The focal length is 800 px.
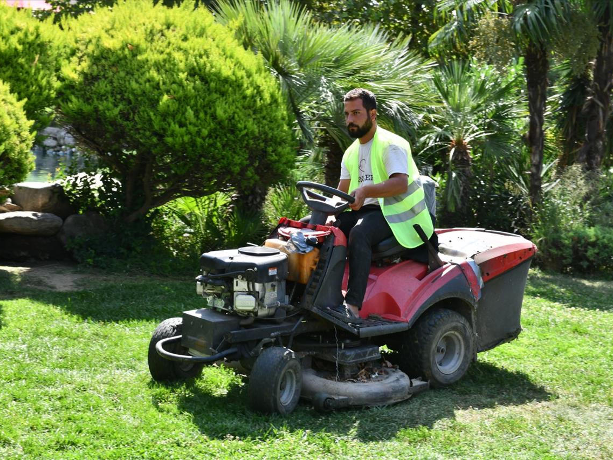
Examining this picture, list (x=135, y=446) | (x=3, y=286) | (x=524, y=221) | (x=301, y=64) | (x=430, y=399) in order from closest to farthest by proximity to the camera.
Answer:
(x=135, y=446) < (x=430, y=399) < (x=3, y=286) < (x=301, y=64) < (x=524, y=221)

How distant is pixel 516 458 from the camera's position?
4404 millimetres

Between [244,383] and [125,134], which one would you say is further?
[125,134]

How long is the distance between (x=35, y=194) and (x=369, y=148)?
570 cm

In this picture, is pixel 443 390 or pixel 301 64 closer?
pixel 443 390

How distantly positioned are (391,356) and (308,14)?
6.16 meters

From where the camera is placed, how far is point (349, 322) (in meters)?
5.10

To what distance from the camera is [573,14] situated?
36.9ft

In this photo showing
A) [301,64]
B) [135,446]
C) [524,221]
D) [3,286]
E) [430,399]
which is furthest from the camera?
[524,221]

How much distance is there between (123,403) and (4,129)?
398 centimetres

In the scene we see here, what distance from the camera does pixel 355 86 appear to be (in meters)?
10.1

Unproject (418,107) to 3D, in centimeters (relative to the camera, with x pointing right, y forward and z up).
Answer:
(153, 1089, 167)

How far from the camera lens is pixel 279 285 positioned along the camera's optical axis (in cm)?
502

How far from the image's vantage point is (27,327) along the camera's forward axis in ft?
22.5

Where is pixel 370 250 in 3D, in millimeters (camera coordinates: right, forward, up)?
(419, 5250, -135)

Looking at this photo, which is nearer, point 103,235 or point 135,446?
point 135,446

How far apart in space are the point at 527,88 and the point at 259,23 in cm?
456

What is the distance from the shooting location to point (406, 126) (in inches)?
405

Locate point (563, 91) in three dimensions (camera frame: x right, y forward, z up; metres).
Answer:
(4.48, 13.89, 2.41)

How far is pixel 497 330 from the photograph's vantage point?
6158 mm

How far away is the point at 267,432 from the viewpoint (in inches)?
179

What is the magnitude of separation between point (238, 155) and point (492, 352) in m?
3.71

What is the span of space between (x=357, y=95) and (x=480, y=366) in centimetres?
245
